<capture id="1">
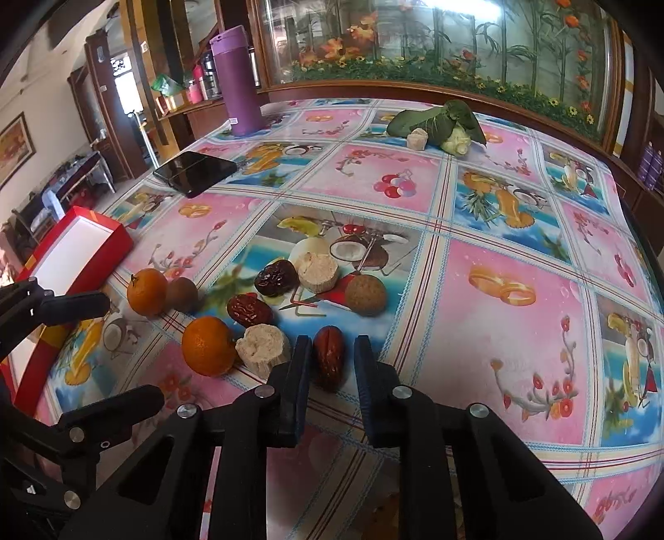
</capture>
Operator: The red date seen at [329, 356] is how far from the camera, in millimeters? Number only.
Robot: 116
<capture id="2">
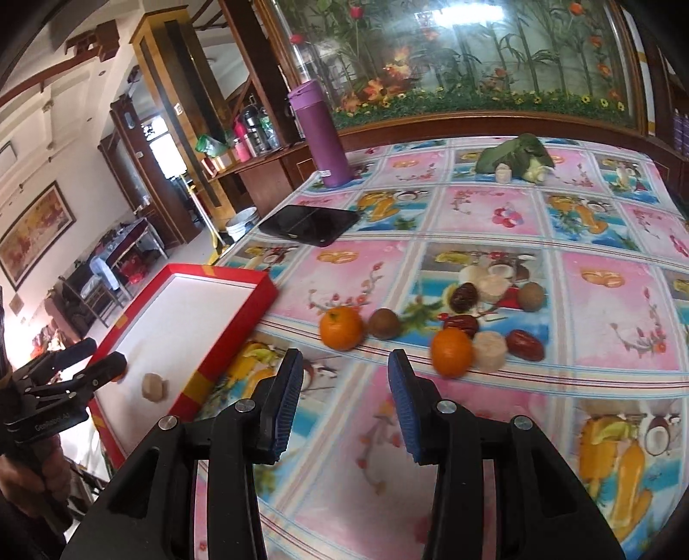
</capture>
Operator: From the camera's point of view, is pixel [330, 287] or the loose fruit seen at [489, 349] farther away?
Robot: pixel [330, 287]
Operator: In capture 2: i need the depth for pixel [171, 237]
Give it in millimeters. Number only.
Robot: 3333
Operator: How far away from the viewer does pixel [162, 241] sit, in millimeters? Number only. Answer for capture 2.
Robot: 3375
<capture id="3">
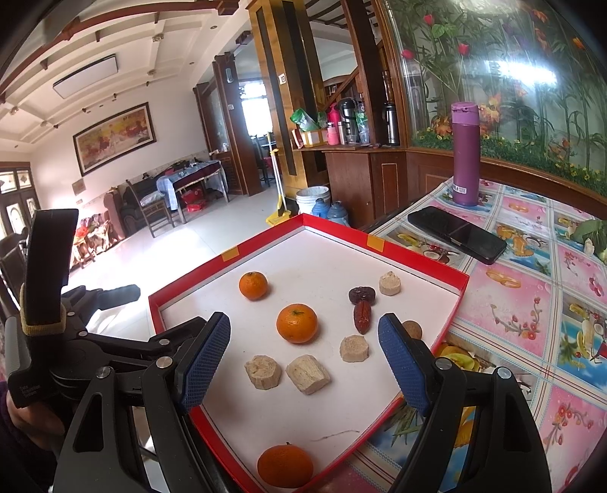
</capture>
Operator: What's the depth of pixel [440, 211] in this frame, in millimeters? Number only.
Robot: 362
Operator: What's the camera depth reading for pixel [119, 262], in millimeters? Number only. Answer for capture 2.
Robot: 2847
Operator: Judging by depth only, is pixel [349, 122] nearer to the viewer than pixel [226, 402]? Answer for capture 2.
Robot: No
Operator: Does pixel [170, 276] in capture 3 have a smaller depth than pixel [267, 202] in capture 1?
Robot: No
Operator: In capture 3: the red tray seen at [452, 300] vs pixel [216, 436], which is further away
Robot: red tray seen at [452, 300]
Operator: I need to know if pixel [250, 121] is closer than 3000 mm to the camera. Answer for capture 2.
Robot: Yes
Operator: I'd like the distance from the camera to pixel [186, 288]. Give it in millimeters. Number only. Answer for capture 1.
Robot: 146
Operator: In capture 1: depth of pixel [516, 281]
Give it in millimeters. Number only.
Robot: 145
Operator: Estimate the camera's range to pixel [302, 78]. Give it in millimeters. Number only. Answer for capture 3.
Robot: 1709
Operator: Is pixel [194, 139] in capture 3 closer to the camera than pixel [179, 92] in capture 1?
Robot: No
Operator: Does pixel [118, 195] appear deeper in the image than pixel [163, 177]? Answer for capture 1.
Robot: Yes
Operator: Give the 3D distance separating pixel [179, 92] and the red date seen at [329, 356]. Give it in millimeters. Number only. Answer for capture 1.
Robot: 2096
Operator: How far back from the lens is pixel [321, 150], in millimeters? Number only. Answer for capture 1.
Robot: 301
